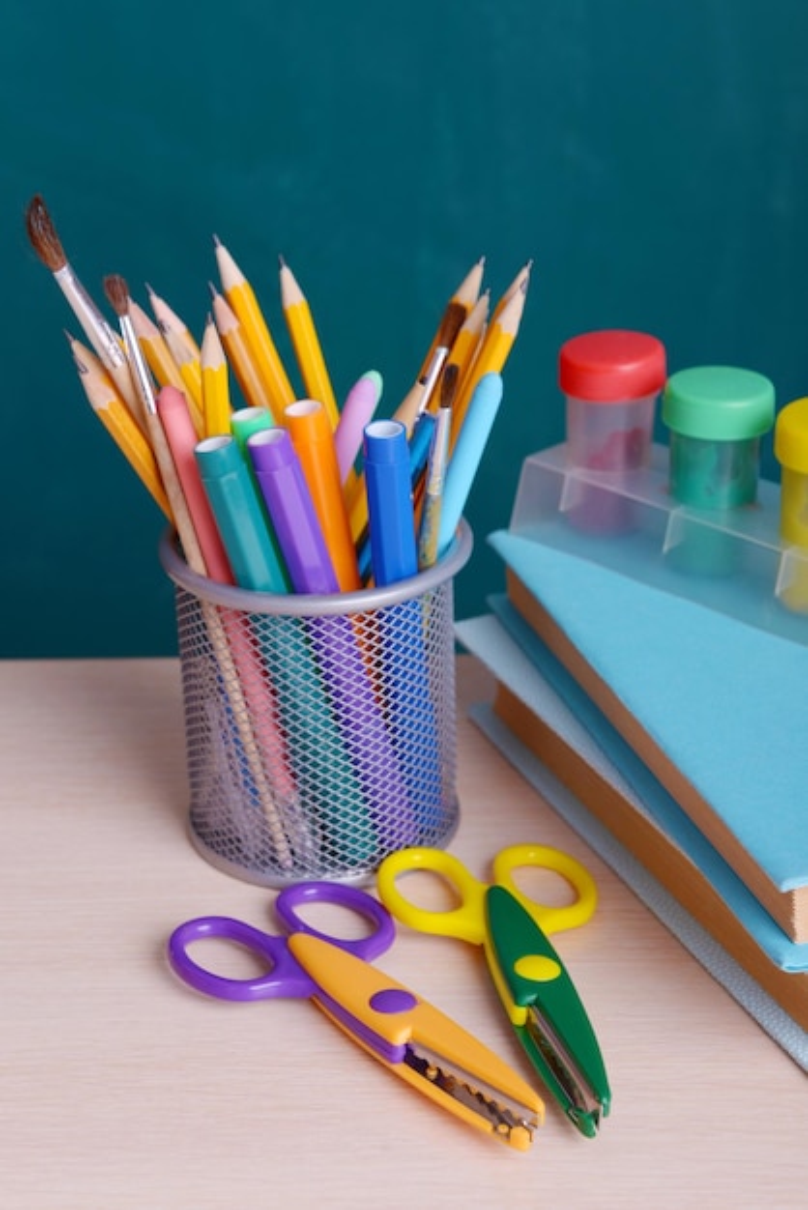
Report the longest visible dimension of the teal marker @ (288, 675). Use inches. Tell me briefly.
Measured end to end, the teal marker @ (288, 675) is approximately 5.3 inches.
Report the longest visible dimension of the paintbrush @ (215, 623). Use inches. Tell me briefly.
Measured end to end, the paintbrush @ (215, 623) is approximately 7.2 inches.
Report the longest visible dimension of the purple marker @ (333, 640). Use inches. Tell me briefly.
Measured end to end, the purple marker @ (333, 640) is approximately 5.1 inches.
